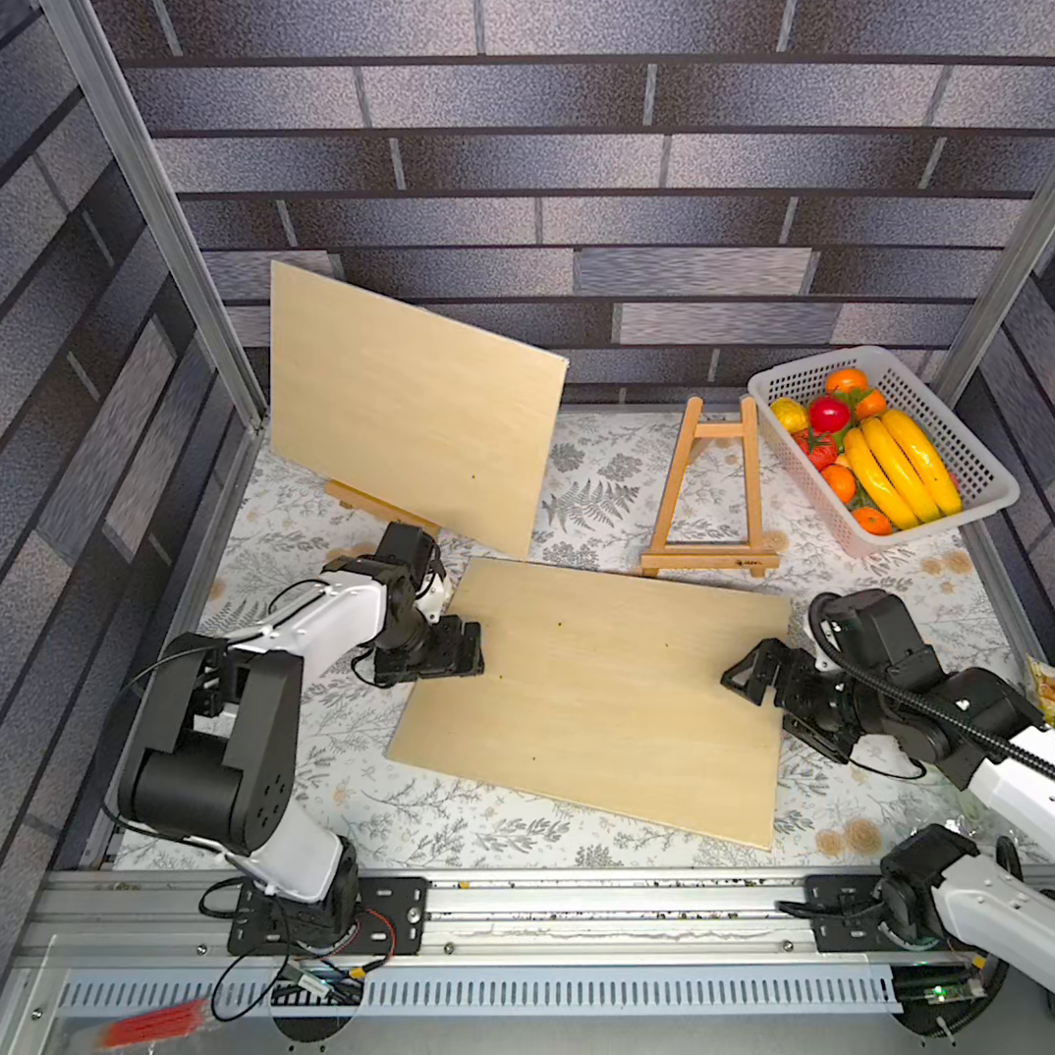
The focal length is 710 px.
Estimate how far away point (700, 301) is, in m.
1.119
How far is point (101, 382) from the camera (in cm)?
86.4
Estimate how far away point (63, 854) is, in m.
0.804
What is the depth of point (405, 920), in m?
0.750
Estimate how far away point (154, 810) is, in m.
0.460
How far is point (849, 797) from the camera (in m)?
0.837
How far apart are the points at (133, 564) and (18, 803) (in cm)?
29.5
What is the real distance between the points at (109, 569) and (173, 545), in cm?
15.2
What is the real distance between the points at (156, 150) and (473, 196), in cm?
40.9
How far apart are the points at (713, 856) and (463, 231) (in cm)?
86.8
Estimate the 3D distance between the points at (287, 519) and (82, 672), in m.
0.340
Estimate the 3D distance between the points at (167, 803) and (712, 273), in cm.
94.2
